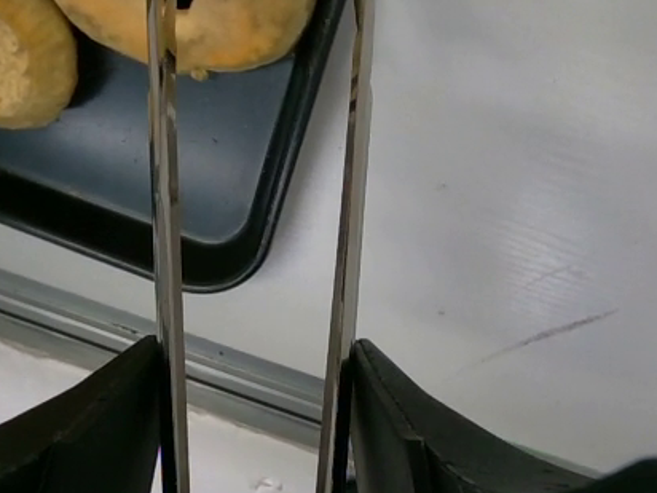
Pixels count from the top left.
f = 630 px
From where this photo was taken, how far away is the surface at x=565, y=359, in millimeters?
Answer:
298mm
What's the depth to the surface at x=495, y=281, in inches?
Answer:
11in
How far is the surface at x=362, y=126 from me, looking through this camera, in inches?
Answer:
10in
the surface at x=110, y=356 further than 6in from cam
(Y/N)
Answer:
Y
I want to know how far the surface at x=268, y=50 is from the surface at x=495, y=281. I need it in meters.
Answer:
0.14m
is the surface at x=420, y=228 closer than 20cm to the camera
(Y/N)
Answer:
N
